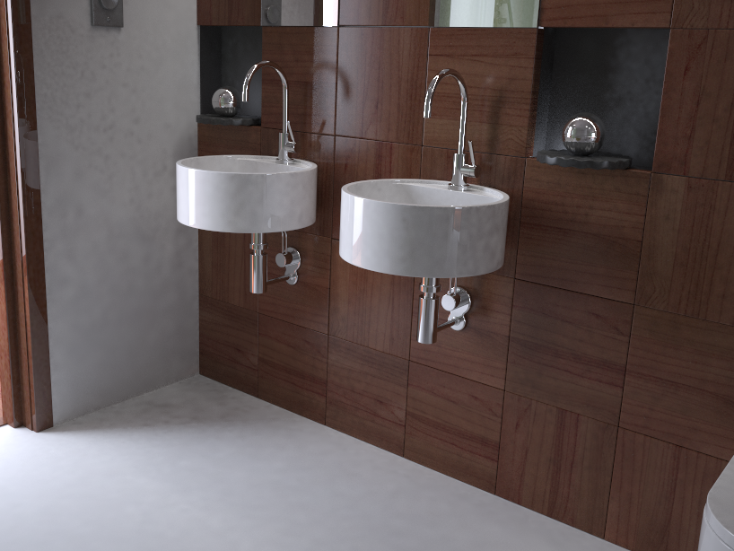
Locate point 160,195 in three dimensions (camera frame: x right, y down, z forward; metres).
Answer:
(-0.71, -0.27, 2.69)

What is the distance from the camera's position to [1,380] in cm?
254

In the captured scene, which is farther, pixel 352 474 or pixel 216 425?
pixel 216 425

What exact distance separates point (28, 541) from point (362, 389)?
3.39 ft

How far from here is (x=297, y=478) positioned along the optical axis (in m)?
2.31

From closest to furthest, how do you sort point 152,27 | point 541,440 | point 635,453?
point 635,453
point 541,440
point 152,27

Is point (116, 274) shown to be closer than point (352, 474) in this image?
No

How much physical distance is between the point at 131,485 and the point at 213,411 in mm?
518

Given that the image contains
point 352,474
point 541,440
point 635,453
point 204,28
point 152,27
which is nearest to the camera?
point 635,453

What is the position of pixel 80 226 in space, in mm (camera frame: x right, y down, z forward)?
(-900, -153, 2472)

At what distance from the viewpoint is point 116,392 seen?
2.71 meters

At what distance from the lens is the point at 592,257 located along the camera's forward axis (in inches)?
77.3

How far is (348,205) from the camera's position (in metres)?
1.90

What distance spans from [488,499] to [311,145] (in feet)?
3.82

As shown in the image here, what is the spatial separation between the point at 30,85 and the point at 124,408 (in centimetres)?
110

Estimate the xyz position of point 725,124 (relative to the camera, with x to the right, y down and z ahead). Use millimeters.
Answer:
(770, -325, 1722)

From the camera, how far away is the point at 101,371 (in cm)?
265

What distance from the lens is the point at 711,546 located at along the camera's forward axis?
55.4 inches

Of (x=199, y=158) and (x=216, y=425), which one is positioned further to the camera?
(x=216, y=425)

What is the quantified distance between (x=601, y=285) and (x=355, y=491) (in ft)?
2.92

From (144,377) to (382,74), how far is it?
53.7 inches

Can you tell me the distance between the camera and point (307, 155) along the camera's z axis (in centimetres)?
247

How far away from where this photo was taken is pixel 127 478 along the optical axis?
2259mm
